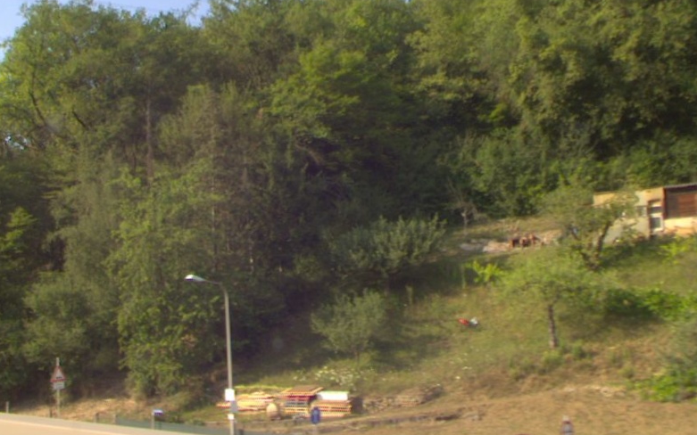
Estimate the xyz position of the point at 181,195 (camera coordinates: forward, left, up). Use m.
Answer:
(51.57, 10.00, 1.26)

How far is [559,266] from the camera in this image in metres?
50.4

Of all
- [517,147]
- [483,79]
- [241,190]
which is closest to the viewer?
[241,190]

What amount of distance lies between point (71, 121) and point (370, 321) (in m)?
30.8

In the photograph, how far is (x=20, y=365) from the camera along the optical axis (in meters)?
46.1

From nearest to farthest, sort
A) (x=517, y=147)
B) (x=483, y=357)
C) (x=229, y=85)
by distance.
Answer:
(x=483, y=357) < (x=229, y=85) < (x=517, y=147)

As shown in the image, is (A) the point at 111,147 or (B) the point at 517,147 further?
(B) the point at 517,147

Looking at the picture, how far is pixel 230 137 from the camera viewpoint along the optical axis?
49.8m

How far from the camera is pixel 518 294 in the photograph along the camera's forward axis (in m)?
41.9

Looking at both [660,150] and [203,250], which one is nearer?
[203,250]

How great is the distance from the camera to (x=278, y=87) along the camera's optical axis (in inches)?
2406

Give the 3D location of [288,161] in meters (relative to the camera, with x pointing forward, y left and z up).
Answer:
(51.56, 3.57, 3.12)

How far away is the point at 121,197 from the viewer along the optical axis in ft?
164

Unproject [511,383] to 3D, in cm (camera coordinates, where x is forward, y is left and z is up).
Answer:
(4005, -723, -720)

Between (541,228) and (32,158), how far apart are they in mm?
42200

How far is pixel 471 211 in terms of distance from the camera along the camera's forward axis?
58.4m

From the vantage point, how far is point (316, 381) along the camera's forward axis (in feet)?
140

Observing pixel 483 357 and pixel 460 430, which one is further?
pixel 483 357

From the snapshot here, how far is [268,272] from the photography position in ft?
194

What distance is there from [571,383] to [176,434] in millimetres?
17378

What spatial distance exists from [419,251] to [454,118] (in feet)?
71.1

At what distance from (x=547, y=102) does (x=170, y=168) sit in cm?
2477

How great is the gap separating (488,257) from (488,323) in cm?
826
